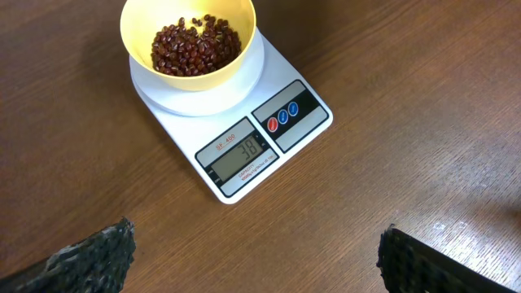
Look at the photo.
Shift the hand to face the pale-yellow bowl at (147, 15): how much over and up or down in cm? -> Just 11.0 centimeters left and 7.5 centimeters up.
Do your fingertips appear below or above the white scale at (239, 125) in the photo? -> In the photo, the fingertips are below the white scale at (239, 125).
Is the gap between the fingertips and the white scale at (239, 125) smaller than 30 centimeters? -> Yes.
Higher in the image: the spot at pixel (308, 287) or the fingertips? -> The fingertips are higher in the image.
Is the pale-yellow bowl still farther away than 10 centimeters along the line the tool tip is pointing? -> Yes.
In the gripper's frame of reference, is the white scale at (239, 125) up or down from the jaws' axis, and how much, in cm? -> You'd move 2.9 centimeters down.
